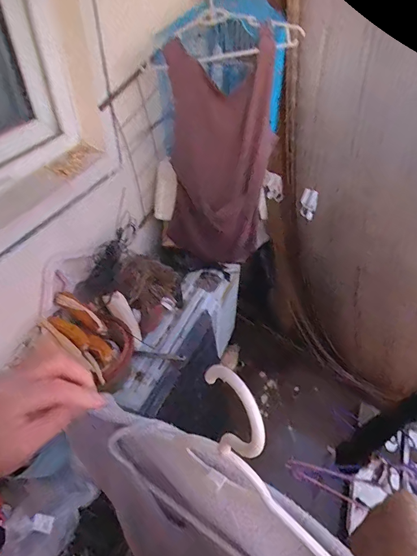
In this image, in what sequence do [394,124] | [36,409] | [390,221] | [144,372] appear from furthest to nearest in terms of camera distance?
1. [390,221]
2. [394,124]
3. [144,372]
4. [36,409]

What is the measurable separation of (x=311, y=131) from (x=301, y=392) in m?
1.020

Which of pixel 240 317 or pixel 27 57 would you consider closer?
pixel 27 57

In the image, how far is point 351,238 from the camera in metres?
1.281

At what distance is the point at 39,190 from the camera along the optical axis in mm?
819

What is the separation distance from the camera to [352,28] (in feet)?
3.334

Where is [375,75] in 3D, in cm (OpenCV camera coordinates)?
(49.2, -59.5, 106.1)

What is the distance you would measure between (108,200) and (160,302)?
31.7 cm

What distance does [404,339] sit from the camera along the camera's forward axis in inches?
51.00

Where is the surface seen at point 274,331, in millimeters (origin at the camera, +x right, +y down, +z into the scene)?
(300, 244, 1629)

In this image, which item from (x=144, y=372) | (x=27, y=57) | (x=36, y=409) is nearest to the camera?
(x=36, y=409)

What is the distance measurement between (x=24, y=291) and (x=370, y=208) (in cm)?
108.3

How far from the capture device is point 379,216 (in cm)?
122.1

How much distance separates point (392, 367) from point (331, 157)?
0.798 m

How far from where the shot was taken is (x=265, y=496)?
0.250 meters

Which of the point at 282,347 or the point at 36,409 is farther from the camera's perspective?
the point at 282,347

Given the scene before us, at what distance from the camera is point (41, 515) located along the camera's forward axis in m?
0.769

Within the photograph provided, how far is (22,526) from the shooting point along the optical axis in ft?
2.451

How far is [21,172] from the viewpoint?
904 millimetres

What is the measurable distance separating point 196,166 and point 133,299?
470mm

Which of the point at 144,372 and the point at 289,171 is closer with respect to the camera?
the point at 144,372

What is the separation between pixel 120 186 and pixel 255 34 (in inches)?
20.15

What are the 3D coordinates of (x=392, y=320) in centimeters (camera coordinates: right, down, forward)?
(67.0, 15.5, 130.9)
